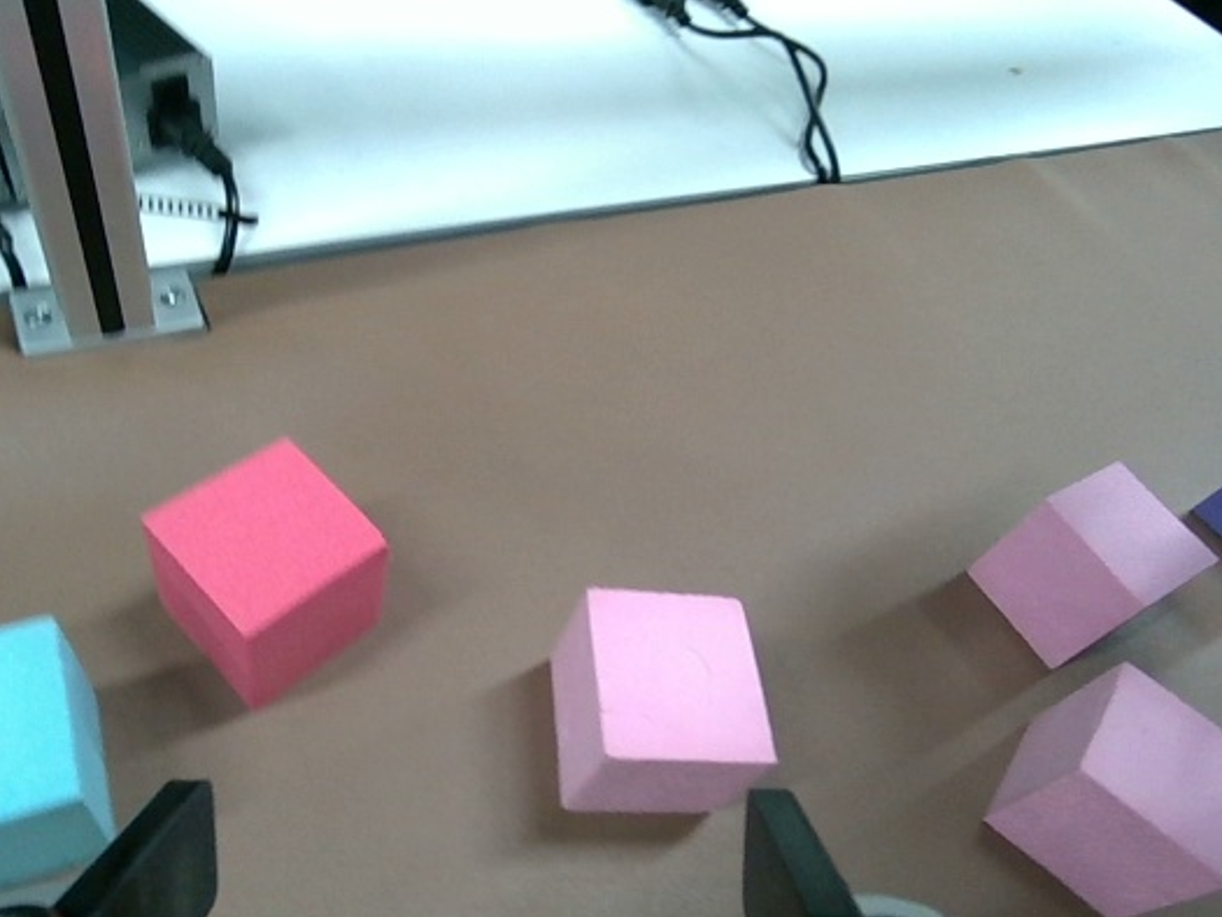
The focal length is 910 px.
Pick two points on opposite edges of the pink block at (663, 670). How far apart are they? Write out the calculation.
Actual size ≈ 8.2 cm
Endpoints: (663, 592), (663, 813)
Size in the image = 813 - 592 = 221 px
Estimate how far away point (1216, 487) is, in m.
0.527
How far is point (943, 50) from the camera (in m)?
0.832
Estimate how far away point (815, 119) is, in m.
0.685
